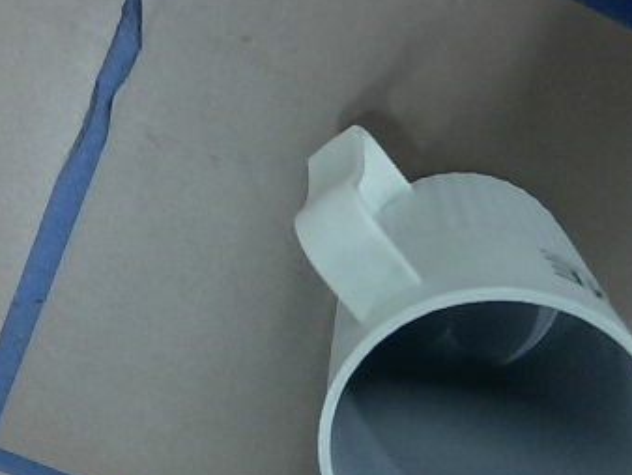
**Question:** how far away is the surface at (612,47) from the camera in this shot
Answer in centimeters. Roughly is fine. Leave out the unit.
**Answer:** 25

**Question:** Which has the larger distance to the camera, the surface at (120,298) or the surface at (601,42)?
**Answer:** surface at (120,298)

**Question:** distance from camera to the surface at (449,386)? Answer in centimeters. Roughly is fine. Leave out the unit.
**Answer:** 29

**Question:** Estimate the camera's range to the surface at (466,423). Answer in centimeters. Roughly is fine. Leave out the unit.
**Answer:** 27

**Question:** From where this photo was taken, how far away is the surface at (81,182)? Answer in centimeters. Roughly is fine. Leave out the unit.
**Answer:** 28

